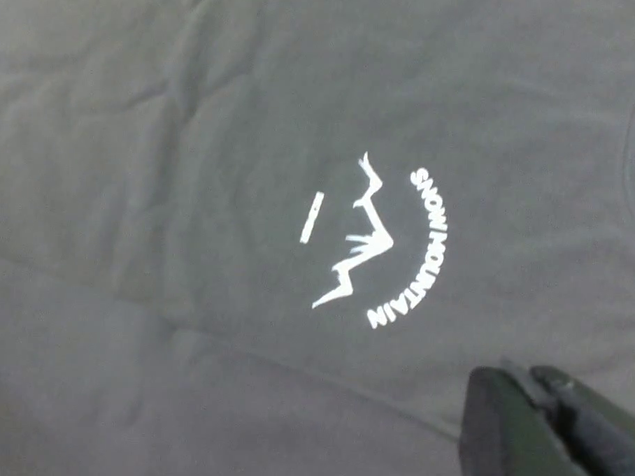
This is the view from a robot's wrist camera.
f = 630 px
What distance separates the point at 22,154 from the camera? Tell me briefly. 0.339 m, roughly.
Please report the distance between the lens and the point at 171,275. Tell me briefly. Roughly 0.322 m.
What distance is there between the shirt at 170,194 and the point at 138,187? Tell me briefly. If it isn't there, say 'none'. Around 0.018 m, point to point.
